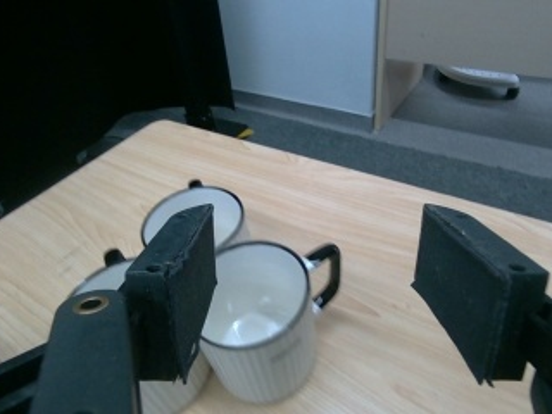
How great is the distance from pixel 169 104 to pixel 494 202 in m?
1.380

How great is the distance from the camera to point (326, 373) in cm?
30.1

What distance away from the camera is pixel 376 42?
140.1 centimetres

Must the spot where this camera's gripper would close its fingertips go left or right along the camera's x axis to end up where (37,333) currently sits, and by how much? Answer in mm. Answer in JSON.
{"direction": "left", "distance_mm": 242}

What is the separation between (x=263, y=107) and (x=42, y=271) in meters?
1.578

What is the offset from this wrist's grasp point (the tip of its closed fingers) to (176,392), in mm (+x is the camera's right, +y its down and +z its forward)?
(-84, 130, 164)

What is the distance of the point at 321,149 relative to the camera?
1.583 metres

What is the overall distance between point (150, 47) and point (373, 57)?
0.901m

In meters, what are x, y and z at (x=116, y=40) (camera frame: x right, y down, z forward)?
(-0.610, -0.639, 1.444)

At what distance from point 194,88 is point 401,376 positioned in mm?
1504

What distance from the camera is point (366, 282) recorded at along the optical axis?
0.361 m

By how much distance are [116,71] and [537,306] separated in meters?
1.667

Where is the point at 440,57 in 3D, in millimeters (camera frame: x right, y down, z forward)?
(598, -541, 1336)

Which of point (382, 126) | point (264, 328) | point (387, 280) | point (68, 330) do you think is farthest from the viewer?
point (382, 126)

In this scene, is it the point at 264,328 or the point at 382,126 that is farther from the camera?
the point at 382,126

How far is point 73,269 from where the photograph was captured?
0.422 metres

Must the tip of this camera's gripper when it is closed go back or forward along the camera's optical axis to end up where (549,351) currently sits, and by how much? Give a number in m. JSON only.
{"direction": "back", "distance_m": 0.050}

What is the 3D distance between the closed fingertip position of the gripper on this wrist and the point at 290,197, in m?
0.358

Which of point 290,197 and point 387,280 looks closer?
point 387,280

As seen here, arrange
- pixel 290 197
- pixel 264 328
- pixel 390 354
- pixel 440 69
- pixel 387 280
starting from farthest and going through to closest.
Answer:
1. pixel 440 69
2. pixel 290 197
3. pixel 387 280
4. pixel 264 328
5. pixel 390 354

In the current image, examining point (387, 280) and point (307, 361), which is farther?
point (387, 280)

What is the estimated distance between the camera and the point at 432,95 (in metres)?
1.806

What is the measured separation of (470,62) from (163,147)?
118.5cm

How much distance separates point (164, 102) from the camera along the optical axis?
1700mm

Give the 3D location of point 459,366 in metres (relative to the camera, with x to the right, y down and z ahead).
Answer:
(0.145, 0.126, 0.291)

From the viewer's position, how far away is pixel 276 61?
1.686 metres

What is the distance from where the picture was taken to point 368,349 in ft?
1.022
